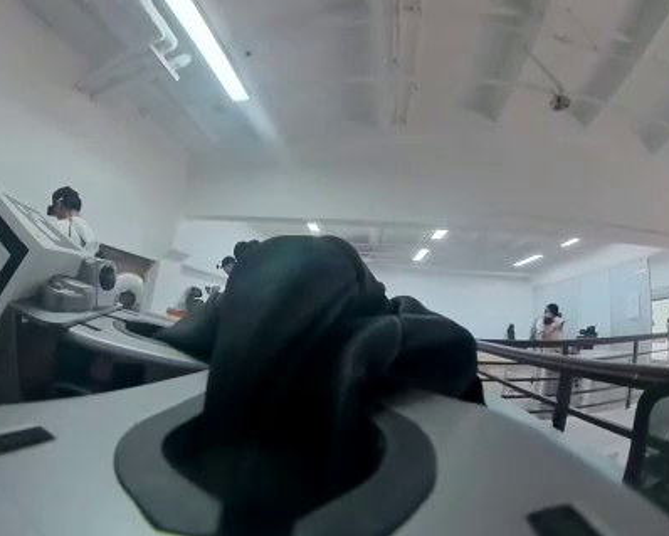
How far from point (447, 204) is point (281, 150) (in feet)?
7.065

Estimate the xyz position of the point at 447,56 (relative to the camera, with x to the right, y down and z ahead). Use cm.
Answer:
(121.0, -201.0, 196.0)

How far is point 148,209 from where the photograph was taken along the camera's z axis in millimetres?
2614

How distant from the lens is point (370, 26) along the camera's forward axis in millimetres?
1644

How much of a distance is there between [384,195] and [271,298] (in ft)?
9.680

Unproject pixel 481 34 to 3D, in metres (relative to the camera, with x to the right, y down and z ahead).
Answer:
(1.481, -2.071, 1.682)

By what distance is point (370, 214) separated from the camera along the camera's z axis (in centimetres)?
284.3

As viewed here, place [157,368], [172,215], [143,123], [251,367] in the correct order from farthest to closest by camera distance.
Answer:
[172,215] → [143,123] → [157,368] → [251,367]

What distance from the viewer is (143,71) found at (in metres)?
1.342

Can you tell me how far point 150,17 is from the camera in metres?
0.897

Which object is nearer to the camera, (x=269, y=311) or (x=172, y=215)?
(x=269, y=311)

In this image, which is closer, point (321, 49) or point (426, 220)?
point (321, 49)

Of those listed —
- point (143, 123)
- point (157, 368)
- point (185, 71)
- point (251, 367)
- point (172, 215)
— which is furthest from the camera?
point (172, 215)

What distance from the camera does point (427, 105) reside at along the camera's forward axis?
2617mm

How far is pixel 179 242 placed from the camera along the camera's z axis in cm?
311.7

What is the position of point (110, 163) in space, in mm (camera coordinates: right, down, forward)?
(-2448, -1122, 1976)

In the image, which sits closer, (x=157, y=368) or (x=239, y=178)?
(x=157, y=368)

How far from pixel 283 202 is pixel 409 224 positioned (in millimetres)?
1494

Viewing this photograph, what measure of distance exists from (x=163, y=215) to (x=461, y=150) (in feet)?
12.889

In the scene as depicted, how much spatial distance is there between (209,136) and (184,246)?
5.318 ft

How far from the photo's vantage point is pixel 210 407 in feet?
0.231

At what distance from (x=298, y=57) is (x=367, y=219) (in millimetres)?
1858

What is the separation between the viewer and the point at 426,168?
111.40 inches
